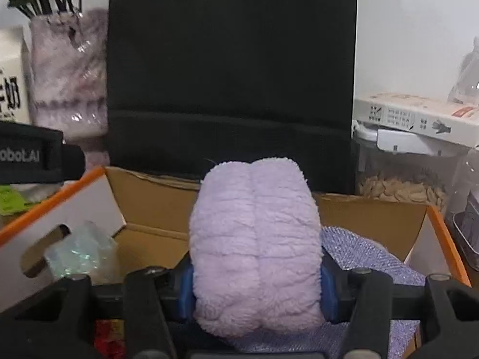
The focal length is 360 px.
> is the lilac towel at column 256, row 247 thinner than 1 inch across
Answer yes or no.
no
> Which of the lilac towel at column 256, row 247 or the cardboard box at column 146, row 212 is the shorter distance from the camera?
the lilac towel
